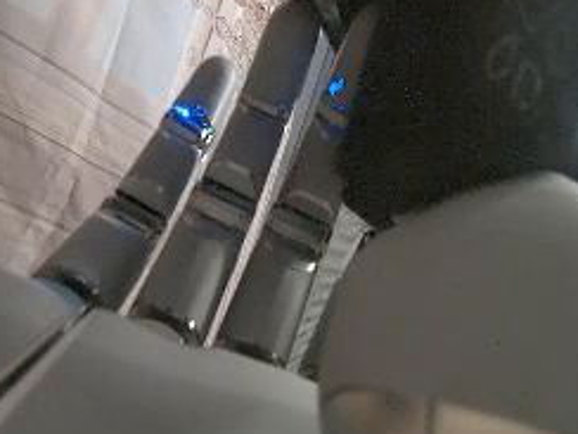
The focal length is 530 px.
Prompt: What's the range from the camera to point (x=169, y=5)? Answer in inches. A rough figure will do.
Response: 20 inches

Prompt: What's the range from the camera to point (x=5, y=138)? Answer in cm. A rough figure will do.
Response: 41 centimeters

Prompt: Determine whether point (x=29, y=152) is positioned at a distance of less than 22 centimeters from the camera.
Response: Nope

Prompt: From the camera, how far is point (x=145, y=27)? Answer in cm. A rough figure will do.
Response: 49 centimeters

